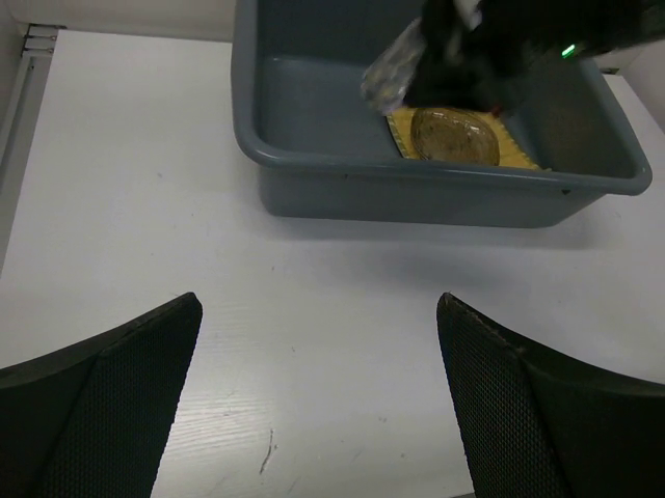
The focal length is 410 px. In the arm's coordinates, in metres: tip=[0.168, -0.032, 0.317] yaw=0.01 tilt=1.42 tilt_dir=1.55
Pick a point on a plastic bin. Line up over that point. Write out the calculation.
Plastic bin: at (436, 178)
Where the gripper would land: (262, 422)
Offset right in the image ≈ 0.149 m
Offset up in the image ≈ 0.224 m
Image right, in the arm's axes = (cos(yaw), sin(yaw)) = (cos(0.01), sin(0.01)) = (1.000, 0.010)
Image up, in the arm's axes = (-sin(yaw), cos(yaw)) = (-0.010, 1.000)
Move = offset right × image right + offset up × image up = 0.149 × (1.000, 0.010) + 0.224 × (-0.010, 1.000) = (0.147, 0.225) m
New position = tip + move = (0.168, -0.032) + (0.147, 0.225) = (0.315, 0.193) m
Distance to move = √(0.147² + 0.225²) = 0.269 m
Lined up before moving (within 0.02 m)? 0.269 ≥ 0.02, so no
